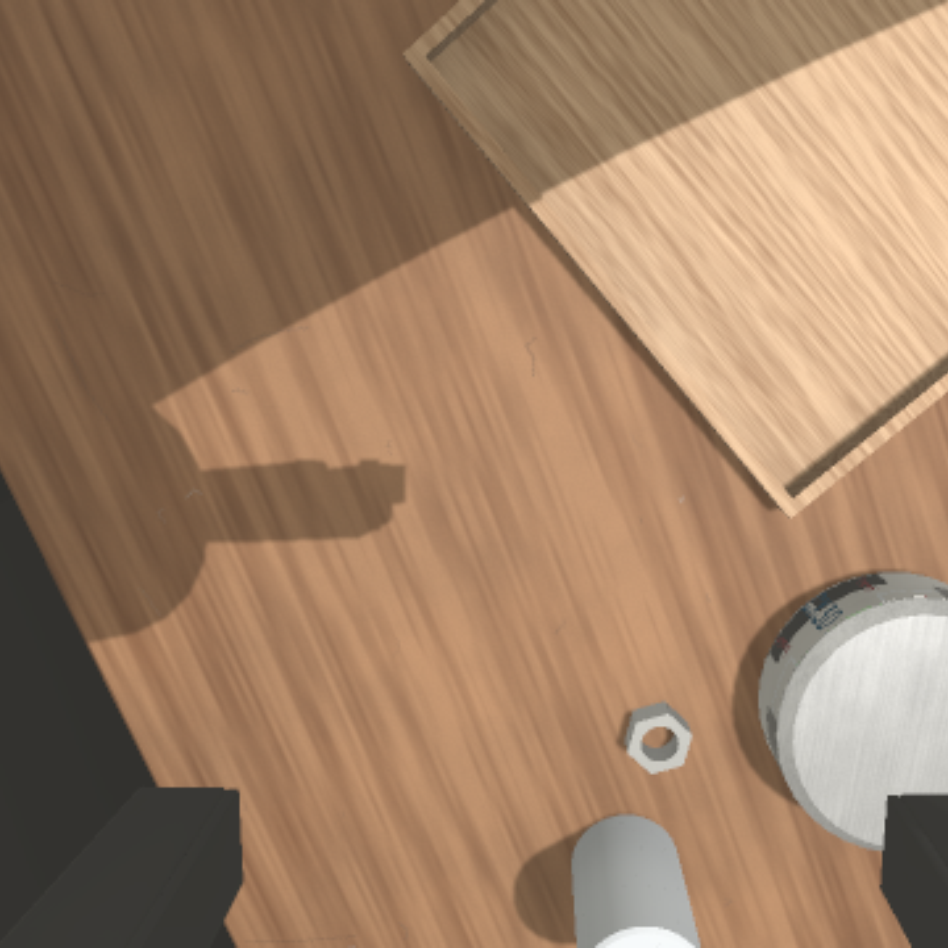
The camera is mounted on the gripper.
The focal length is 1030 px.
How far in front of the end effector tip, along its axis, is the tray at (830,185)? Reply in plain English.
233 mm forward.
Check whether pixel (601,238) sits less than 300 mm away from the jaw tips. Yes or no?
Yes
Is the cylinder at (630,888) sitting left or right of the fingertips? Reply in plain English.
Right, that's it.
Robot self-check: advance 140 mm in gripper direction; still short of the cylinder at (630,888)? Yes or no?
Yes
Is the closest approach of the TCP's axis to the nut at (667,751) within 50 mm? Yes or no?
No
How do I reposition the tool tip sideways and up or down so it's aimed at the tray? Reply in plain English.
Roughly 84 mm to the right and 80 mm up.
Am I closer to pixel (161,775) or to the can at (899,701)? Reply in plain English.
The can at (899,701) is the closer one.
